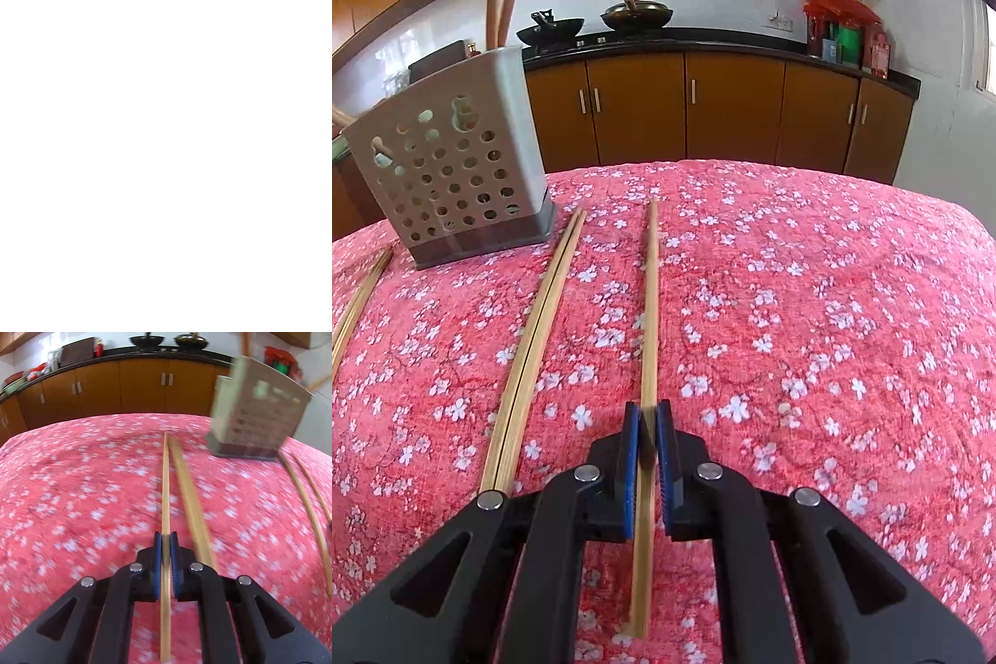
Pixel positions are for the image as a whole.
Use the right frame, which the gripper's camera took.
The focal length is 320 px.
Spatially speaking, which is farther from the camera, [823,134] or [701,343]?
[823,134]

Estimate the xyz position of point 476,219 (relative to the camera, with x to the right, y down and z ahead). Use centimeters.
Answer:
(-13.1, -8.0, 18.4)

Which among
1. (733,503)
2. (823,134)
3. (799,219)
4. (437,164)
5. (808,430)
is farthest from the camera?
(823,134)

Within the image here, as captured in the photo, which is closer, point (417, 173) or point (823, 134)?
point (417, 173)

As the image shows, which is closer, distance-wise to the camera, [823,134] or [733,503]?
[733,503]

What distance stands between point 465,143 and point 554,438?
175mm

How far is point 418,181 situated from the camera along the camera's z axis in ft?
0.474

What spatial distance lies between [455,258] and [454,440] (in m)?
0.151

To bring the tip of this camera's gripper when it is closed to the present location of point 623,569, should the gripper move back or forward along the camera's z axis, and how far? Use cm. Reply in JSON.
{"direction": "back", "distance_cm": 3.9}

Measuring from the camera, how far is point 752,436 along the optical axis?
12.1 cm

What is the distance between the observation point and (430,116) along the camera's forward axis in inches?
4.43

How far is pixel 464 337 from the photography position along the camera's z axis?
0.154m

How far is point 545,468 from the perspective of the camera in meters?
0.114

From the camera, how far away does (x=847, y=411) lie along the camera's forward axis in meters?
0.124

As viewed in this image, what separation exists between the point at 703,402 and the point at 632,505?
6.7 cm

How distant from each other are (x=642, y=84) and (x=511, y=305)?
3.982 feet

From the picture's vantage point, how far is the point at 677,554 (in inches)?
3.67

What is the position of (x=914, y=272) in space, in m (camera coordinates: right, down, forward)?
(0.203, -0.047, 0.192)

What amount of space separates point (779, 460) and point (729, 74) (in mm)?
1337

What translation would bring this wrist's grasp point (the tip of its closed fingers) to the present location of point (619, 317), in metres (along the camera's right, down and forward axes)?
(-0.018, -0.044, 0.034)

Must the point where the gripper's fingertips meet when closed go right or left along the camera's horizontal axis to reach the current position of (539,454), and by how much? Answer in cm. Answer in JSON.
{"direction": "left", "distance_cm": 4.6}

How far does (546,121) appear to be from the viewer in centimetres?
101.5

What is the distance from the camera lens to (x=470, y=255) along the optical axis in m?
0.202

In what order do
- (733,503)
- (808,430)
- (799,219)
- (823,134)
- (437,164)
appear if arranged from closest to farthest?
(733,503) < (808,430) < (437,164) < (799,219) < (823,134)

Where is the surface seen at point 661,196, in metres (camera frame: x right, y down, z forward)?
(-0.001, -0.110, 0.241)

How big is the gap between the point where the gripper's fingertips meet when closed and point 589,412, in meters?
0.027

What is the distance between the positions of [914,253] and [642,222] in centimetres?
23.2
